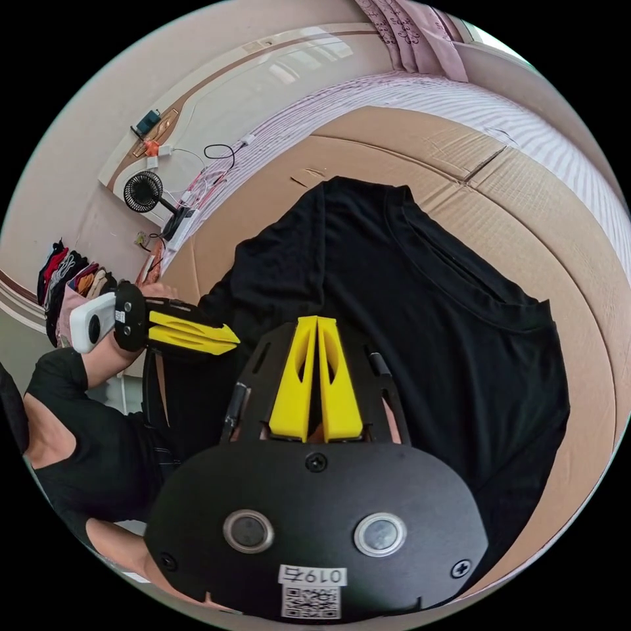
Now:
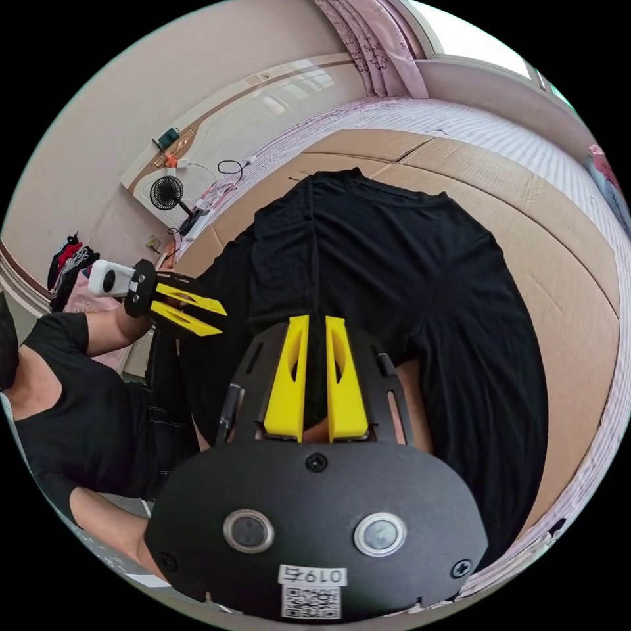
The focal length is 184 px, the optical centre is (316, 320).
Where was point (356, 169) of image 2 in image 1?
[405, 189]
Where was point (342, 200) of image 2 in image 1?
[381, 265]
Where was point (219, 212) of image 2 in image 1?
[205, 216]
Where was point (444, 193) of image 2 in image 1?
[547, 307]
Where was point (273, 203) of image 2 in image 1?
[263, 235]
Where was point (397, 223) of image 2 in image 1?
[472, 369]
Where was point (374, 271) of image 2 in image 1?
hidden
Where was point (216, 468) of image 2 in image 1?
on the gripper
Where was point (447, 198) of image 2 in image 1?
[550, 321]
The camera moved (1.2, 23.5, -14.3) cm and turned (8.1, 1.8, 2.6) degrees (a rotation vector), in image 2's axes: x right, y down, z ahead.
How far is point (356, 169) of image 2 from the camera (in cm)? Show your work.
Same point in image 1: (405, 189)
Lens distortion: too large to triangulate
Depth ≈ 38.9 cm
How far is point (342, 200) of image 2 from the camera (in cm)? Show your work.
Same point in image 1: (381, 265)
Lens distortion: too large to triangulate
Depth ≈ 37.3 cm
